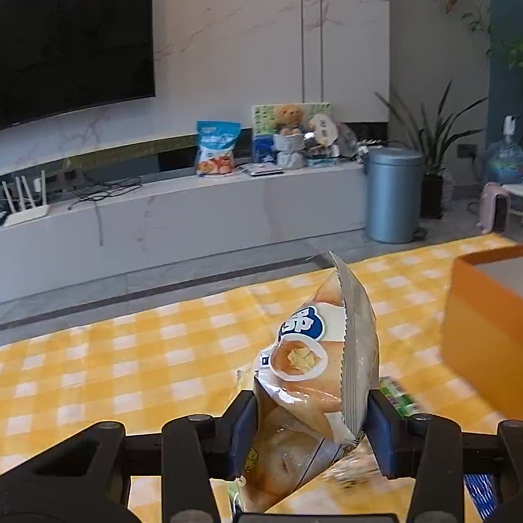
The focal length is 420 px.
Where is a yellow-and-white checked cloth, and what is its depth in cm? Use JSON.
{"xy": [63, 375], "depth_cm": 40.7}
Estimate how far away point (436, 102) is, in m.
2.084
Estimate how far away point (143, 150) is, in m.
1.631
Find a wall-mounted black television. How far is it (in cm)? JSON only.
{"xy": [24, 47], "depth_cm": 110.2}
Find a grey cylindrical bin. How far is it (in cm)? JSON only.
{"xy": [394, 194], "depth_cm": 172.1}
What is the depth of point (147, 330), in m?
0.488
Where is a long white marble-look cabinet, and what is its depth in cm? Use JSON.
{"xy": [146, 225], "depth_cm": 153.9}
